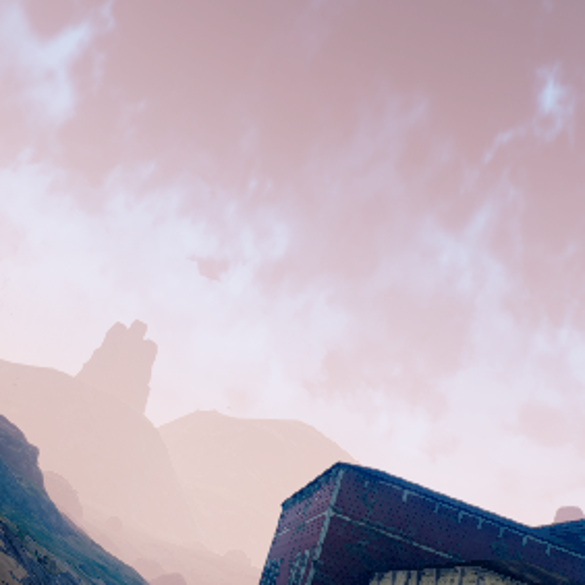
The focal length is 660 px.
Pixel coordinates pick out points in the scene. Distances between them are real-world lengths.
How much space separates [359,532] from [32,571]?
13.2 metres

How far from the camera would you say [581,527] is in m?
31.0

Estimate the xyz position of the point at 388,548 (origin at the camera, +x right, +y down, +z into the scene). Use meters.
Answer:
(4.06, 11.00, 28.06)

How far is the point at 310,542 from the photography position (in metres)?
29.6

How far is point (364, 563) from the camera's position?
2766 cm

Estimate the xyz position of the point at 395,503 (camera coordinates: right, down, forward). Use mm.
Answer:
(4443, 9307, 28913)

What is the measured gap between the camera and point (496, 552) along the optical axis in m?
28.8

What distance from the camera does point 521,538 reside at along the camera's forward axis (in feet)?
96.0

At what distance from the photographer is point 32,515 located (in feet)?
195

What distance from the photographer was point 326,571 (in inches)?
1073

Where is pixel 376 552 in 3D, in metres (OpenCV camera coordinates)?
(3.52, 11.12, 27.91)

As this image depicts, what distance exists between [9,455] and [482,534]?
178ft

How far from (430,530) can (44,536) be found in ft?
128

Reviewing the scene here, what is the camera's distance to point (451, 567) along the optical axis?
732 inches

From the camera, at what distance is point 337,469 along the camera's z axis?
1169 inches
